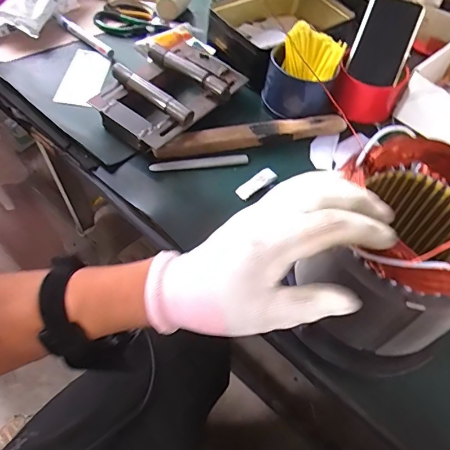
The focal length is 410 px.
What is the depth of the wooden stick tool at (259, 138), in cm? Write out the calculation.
Opposite edges: (152, 151), (345, 121)
Real size across the view ≈ 27.3 cm
Apparent size = √((345 - 152)² + (151 - 121)²) = 195 px
Depth = focal length · real size / apparent size = 410 · 27.3 / 195 = 57.4 cm
